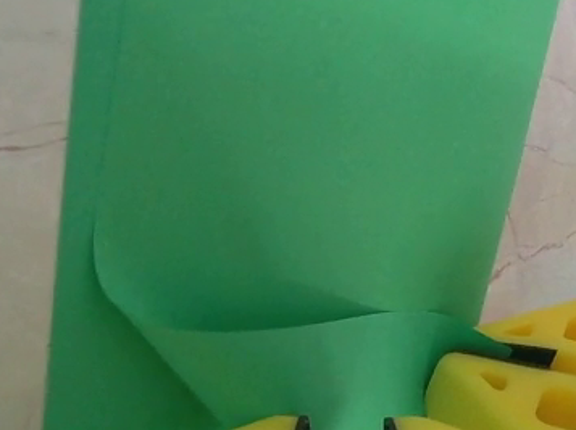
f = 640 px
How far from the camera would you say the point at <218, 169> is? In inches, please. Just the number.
3.5
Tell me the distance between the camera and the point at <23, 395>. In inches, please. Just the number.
3.1
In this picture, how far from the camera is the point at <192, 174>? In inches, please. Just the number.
3.4
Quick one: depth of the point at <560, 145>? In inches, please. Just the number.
6.1
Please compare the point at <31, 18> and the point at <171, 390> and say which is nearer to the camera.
point at <31, 18>
